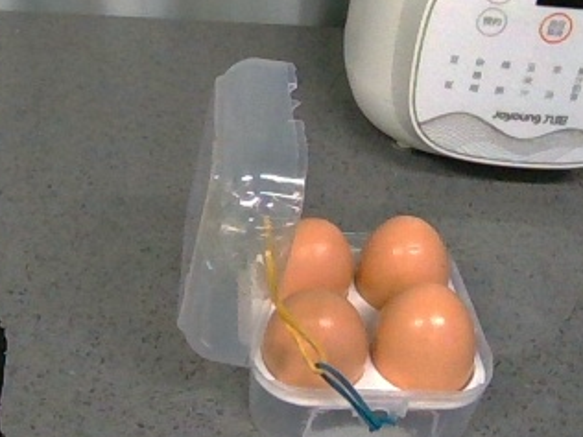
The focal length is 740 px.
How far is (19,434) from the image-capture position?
11.80 inches

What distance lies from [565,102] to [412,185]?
106 mm

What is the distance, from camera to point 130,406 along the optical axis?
0.317m

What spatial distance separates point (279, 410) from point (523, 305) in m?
0.167

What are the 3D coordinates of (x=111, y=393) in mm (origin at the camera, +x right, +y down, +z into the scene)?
(-79, 77, 322)

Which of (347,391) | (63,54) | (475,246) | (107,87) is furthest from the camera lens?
(63,54)

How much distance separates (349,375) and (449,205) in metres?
0.208

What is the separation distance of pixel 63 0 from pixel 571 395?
0.576 meters

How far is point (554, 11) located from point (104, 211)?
28.3 cm

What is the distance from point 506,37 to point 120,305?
26.4cm

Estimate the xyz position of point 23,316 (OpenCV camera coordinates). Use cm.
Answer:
(-13.1, 4.8, 35.4)

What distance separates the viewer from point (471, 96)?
0.451 meters

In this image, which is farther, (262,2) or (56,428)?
(262,2)

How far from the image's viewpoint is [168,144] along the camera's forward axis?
19.84 inches

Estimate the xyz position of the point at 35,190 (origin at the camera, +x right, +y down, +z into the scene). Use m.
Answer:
(-0.157, -0.017, 0.442)

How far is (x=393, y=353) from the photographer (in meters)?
0.298

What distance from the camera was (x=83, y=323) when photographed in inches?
13.98

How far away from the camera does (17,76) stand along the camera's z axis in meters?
0.574

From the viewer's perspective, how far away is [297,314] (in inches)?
11.81

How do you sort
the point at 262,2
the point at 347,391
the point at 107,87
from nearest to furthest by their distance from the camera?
the point at 347,391, the point at 107,87, the point at 262,2

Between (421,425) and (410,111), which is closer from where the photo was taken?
(421,425)

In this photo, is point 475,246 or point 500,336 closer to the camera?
point 500,336

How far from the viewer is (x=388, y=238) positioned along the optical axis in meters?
0.343
